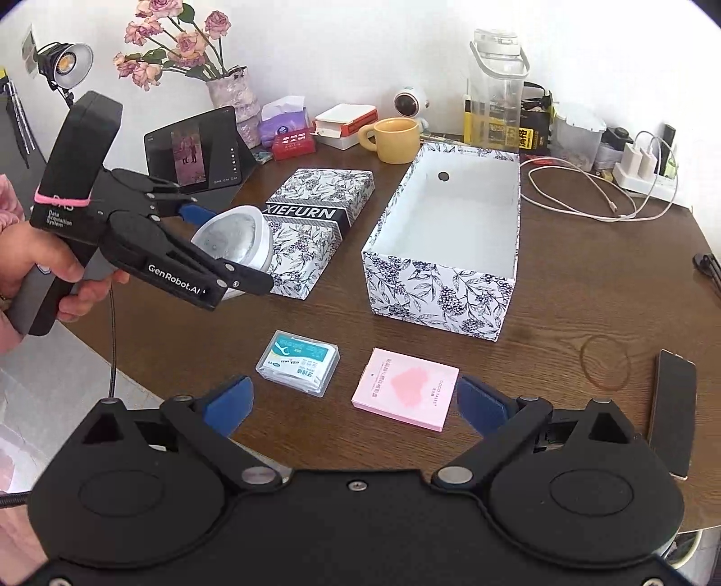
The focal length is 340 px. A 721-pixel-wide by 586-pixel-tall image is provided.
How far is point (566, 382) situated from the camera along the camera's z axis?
12.18 inches

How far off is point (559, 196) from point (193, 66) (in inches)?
34.17

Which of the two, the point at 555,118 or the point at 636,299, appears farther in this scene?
the point at 555,118

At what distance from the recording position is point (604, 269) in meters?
0.396

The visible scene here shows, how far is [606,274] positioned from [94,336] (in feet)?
2.791

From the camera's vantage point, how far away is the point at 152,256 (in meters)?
0.157

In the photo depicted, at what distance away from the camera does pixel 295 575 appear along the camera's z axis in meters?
0.034

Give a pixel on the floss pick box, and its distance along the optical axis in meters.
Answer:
[298, 363], 0.353 meters

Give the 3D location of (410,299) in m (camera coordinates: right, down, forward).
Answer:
(0.059, 0.001, 0.364)

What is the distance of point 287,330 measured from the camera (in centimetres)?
41.7

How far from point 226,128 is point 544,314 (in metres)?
0.720

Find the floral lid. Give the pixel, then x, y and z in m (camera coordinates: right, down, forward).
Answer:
(316,217), at (-0.063, -0.127, 0.503)

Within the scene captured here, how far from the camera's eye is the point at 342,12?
1.899ft

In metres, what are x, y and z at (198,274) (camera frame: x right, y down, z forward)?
(-0.089, -0.014, 0.174)

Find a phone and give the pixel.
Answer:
[672, 419]

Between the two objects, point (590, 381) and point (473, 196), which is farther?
point (473, 196)

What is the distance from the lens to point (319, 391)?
33.8cm

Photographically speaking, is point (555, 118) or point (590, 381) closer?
point (590, 381)

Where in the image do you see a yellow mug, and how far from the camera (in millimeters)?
(397, 138), 609 millimeters

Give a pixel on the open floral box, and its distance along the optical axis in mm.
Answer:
[433,289], 335 mm

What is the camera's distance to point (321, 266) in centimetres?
46.9

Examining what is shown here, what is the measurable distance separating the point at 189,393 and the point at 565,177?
2.491 ft
